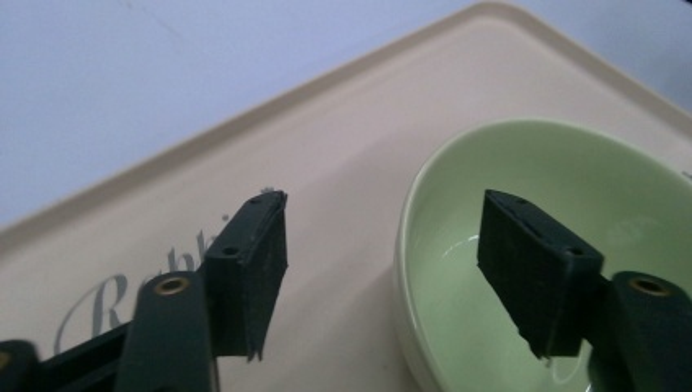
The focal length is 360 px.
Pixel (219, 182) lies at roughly 170 mm from the camera.
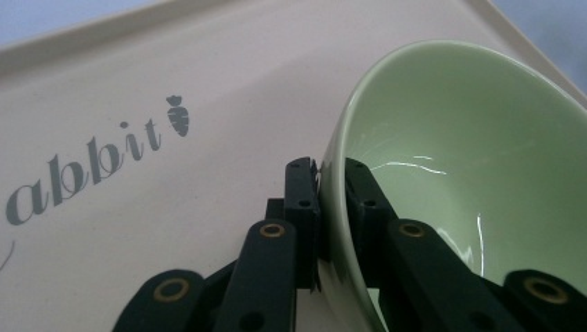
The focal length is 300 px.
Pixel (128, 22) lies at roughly 130 mm from the camera.
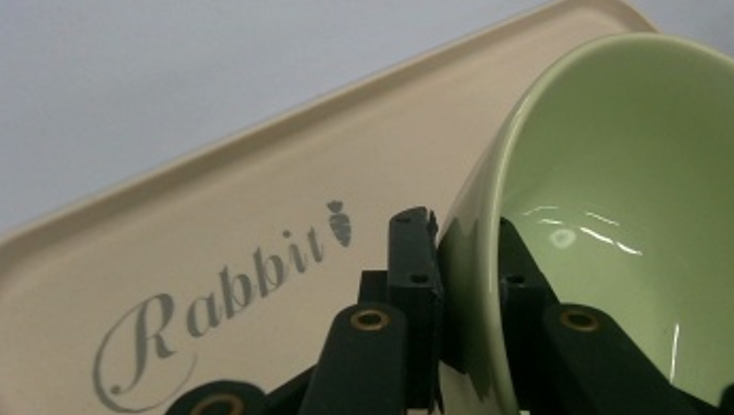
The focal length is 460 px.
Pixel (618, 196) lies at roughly 129 mm from the camera.
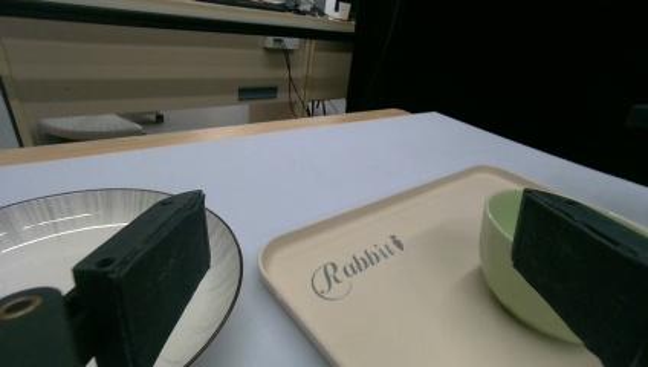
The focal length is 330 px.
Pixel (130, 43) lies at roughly 1117 mm from the camera.
